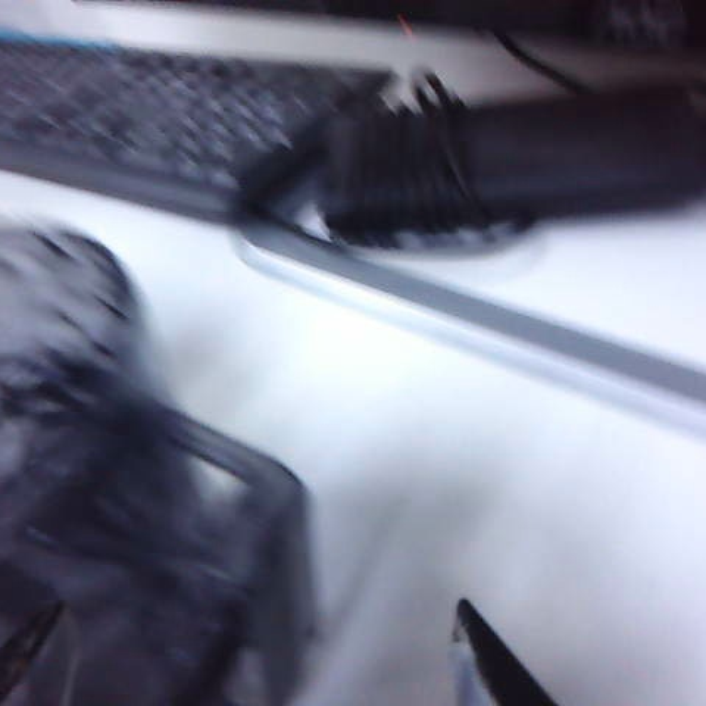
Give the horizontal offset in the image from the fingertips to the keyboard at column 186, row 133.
left 6.8cm
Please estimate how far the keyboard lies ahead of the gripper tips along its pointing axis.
28.5cm
